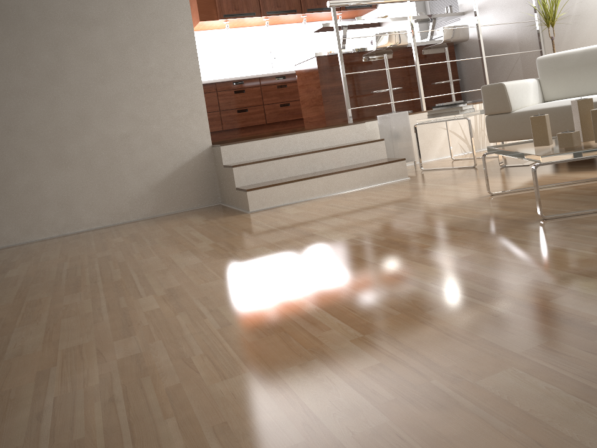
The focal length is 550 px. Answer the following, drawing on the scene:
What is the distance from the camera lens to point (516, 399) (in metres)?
0.99

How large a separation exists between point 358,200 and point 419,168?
1306 mm

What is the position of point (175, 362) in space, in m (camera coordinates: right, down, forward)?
(-0.29, 0.32, 1.38)

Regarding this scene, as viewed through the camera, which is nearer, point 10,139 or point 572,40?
point 10,139

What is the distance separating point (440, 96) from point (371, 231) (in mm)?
4431

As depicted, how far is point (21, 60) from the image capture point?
3563 mm

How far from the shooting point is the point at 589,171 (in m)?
3.07

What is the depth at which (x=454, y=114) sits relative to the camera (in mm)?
4030

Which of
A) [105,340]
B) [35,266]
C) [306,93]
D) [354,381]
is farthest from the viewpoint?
[306,93]

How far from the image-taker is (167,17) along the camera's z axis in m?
3.87

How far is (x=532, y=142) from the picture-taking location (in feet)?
8.65

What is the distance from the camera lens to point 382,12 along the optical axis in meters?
7.67

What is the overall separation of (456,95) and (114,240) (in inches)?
183

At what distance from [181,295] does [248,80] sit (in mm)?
5682

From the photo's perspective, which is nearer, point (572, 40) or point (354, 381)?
point (354, 381)

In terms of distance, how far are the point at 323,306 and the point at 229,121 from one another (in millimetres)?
5855

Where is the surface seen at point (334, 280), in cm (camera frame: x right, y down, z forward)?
(12, 18, 181)

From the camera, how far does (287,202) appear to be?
3.60 metres

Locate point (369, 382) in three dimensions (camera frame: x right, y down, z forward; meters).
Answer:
(0.14, 0.30, 1.12)

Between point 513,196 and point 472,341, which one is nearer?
point 472,341

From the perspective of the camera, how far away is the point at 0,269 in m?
2.94

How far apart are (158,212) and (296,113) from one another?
388 cm

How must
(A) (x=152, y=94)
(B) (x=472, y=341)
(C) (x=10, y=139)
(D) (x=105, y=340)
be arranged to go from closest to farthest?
1. (B) (x=472, y=341)
2. (D) (x=105, y=340)
3. (C) (x=10, y=139)
4. (A) (x=152, y=94)
